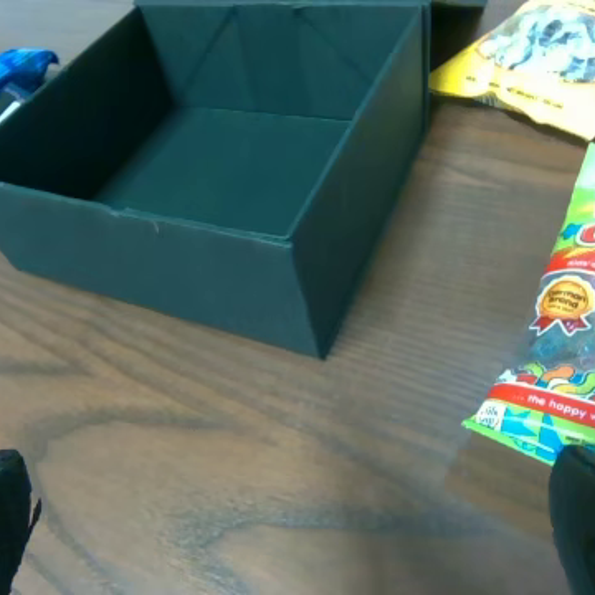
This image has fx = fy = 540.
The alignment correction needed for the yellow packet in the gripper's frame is 6.6 inches to the right and 2.7 inches up.
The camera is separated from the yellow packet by 12.5 inches.
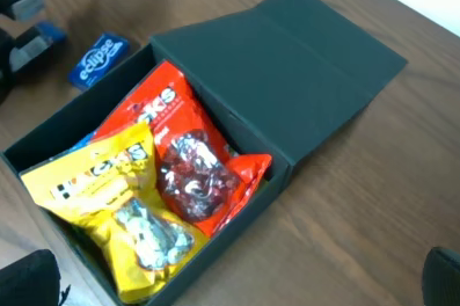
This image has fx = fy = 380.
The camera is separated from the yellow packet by 12.4 inches.
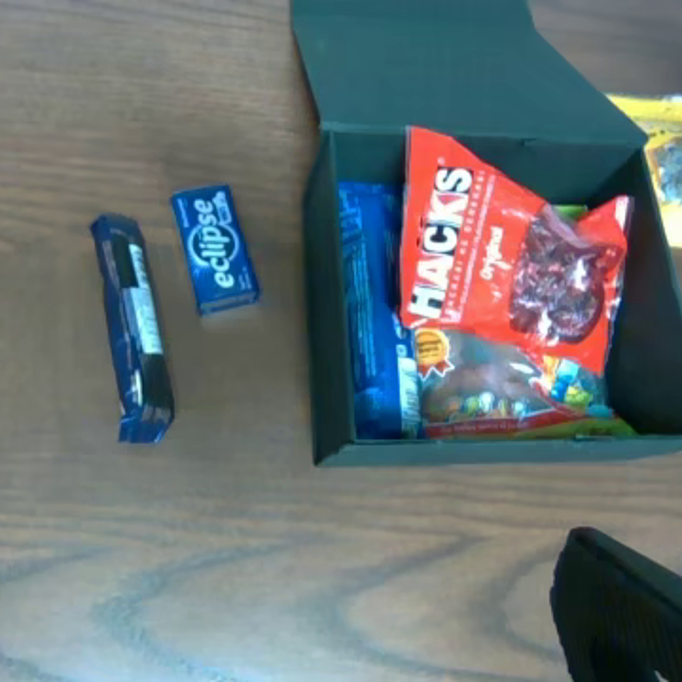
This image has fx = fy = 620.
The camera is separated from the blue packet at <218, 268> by 14.8 inches.
